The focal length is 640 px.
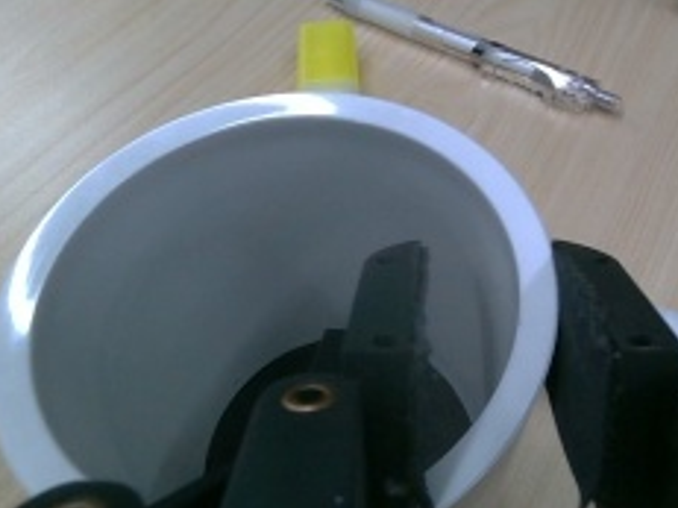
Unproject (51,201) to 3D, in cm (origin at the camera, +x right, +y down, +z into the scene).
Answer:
(-10.6, -2.0, 25.4)

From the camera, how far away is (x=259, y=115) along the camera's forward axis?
0.385 ft

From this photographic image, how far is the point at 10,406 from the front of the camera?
0.09 meters

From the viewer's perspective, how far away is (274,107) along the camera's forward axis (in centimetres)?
11.9

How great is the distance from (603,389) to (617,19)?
0.27m

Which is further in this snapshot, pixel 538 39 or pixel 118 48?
pixel 118 48

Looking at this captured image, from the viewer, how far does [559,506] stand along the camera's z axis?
0.547ft

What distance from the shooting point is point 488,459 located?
79 millimetres

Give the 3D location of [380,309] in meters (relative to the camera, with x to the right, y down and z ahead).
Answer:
(0.006, 0.007, 0.083)

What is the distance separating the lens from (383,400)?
72mm

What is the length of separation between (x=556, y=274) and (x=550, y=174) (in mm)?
154

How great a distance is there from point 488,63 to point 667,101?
0.253 feet

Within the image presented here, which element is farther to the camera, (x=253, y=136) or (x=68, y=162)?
(x=68, y=162)

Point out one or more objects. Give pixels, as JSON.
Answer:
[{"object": "cup", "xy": [183, 242]}]

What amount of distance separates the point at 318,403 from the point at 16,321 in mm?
51

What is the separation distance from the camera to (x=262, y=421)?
6.8 centimetres

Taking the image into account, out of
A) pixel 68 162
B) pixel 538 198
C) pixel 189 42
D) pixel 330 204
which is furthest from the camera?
pixel 189 42

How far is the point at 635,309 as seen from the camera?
0.08 meters
